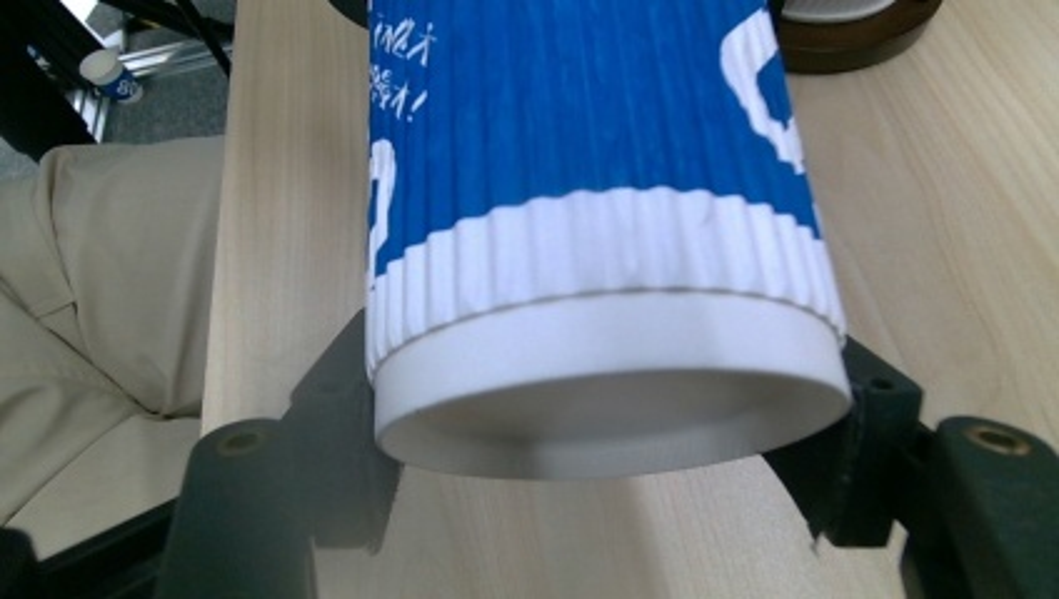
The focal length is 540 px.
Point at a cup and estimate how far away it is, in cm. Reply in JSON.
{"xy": [605, 335], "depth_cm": 5.3}
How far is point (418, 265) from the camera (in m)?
0.06
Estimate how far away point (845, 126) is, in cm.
21.1
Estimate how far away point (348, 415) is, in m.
0.07
